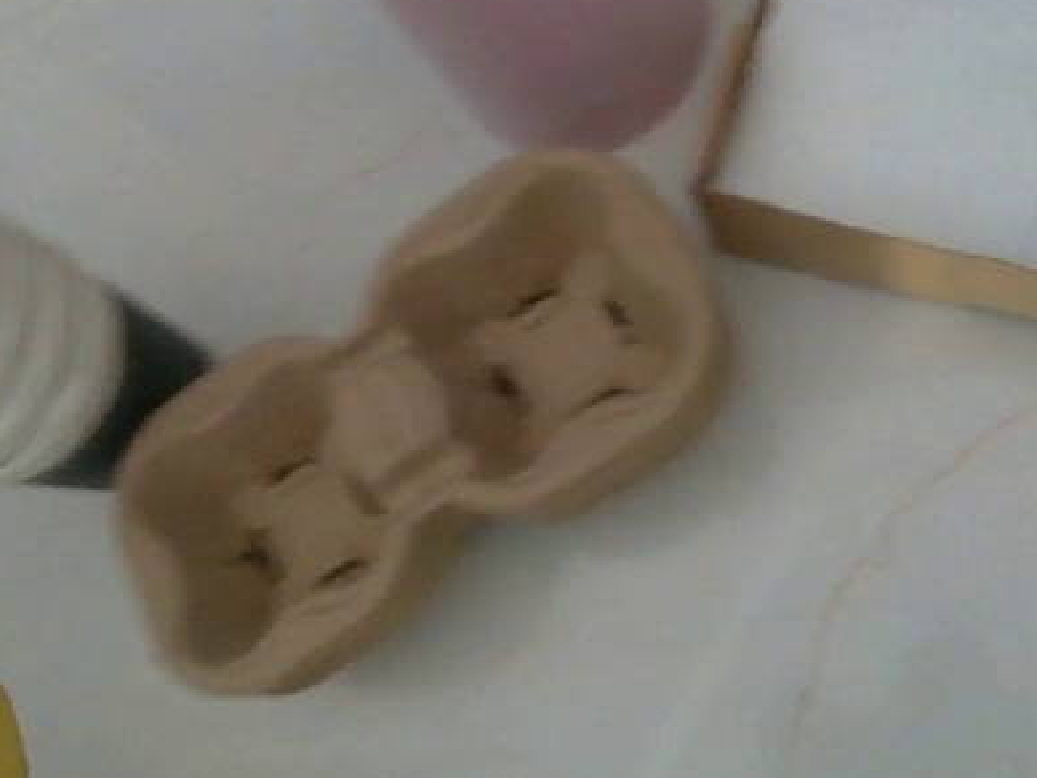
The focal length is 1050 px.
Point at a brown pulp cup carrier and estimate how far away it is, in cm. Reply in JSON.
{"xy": [537, 353], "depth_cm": 35.6}
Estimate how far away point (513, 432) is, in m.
0.34
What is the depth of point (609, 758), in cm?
34.7
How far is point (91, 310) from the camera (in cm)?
33.7
